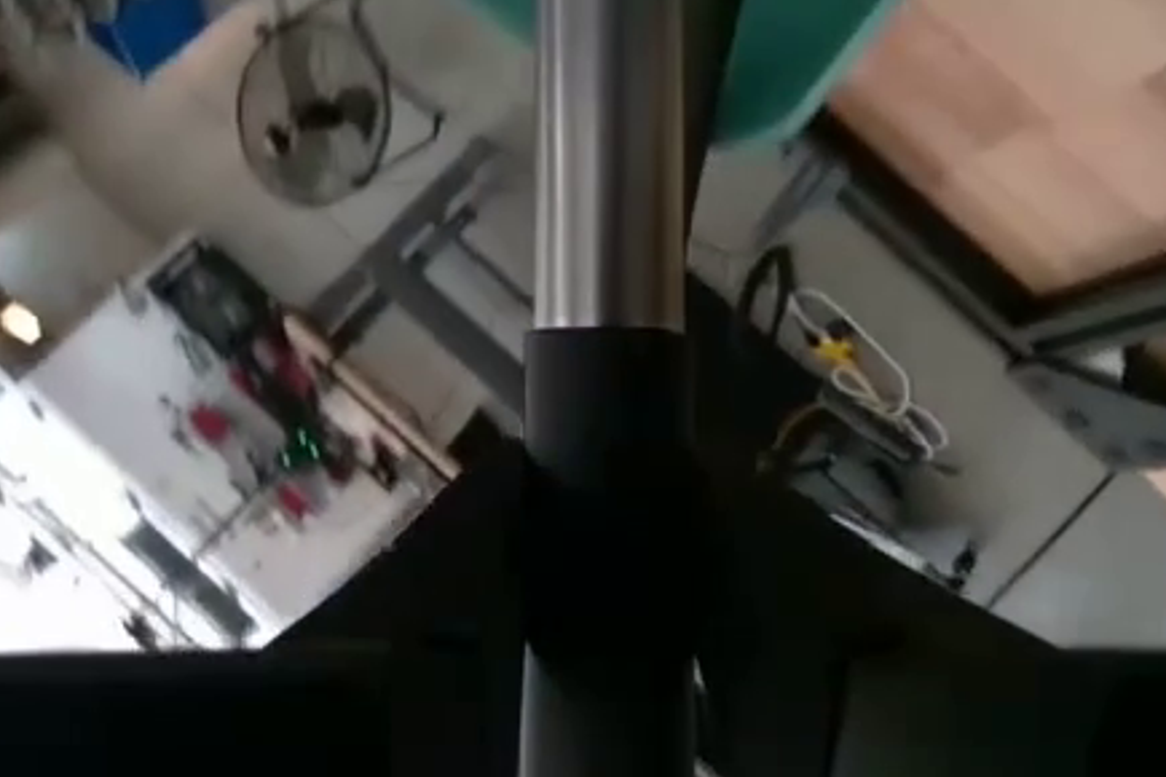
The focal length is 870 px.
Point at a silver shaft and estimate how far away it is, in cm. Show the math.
Pixel: (612, 271)
Edge pixels: (540, 87), (679, 87)
Apparent size = 679 - 540 = 139 px
Actual size ≈ 1.6 cm
Depth = focal length · actual size / apparent size = 870 · 1.6 / 139 = 10.0 cm
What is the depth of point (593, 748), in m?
0.089
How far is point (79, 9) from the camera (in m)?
3.081
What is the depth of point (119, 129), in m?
4.238
